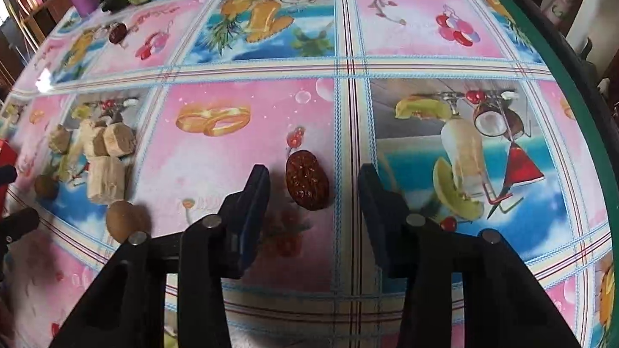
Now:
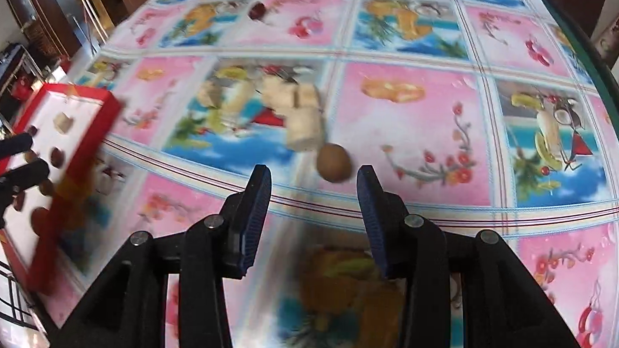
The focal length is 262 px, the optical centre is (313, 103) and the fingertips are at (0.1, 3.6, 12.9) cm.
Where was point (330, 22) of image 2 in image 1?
[176, 34]
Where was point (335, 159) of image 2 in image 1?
[115, 223]
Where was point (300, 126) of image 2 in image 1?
[91, 181]
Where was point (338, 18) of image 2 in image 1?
[186, 27]
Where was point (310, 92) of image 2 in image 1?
[111, 136]
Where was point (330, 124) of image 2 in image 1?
[137, 172]
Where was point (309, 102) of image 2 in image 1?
[111, 147]
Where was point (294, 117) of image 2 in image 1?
[91, 168]
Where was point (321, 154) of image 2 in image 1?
[108, 216]
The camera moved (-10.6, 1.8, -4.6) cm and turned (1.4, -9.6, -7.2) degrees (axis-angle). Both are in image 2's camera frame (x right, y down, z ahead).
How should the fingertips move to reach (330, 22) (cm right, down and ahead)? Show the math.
Same point in image 1: (176, 34)
Lens distortion: too large to triangulate
Depth by eye ≈ 29.4 cm
Right of the camera ≈ 1.9 cm
Down from the camera ≈ -9.5 cm
From the fingertips = (right, down, depth) − fingertips = (1.9, -9.5, 29.4) − (0.1, 3.6, 12.9) = (1.8, -13.1, 16.5) cm
If I closed now, would that point be between the fingertips? no
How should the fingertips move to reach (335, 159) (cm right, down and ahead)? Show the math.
Same point in image 1: (115, 223)
Lens distortion: too large to triangulate
Depth by eye ≈ 15.8 cm
Right of the camera = (x − centre x) × depth / focal length = (335 − 313) × 15.8 / 262 = 1.3 cm
Down from the camera = (y − centre y) × depth / focal length = (159 − 103) × 15.8 / 262 = 3.4 cm
From the fingertips = (right, down, depth) − fingertips = (1.3, 3.4, 15.8) − (0.1, 3.6, 12.9) = (1.2, -0.2, 2.9) cm
If I closed now, would that point be between the fingertips? no
